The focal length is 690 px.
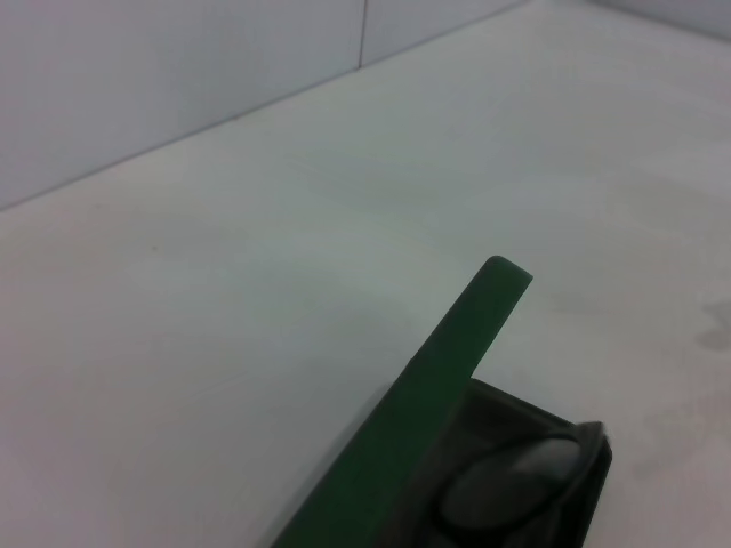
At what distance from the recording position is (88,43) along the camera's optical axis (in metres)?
0.36

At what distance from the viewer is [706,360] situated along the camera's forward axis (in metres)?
0.33

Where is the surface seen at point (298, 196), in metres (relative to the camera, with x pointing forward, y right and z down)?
(0.410, -0.035, -0.048)

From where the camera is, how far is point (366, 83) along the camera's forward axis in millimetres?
544

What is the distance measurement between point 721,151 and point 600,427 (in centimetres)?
32.9

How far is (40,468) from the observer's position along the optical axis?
0.820 ft

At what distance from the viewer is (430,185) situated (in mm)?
438

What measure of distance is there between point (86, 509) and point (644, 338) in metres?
0.26

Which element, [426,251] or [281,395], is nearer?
[281,395]

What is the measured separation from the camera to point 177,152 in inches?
16.99

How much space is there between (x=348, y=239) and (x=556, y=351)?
12.5 cm

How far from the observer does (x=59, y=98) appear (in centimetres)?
35.9

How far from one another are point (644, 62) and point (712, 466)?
48.6 centimetres

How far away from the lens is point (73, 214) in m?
0.37

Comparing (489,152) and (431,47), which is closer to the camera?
(489,152)

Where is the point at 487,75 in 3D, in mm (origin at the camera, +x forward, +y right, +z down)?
(589, 109, -170)

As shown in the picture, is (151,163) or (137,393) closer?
(137,393)
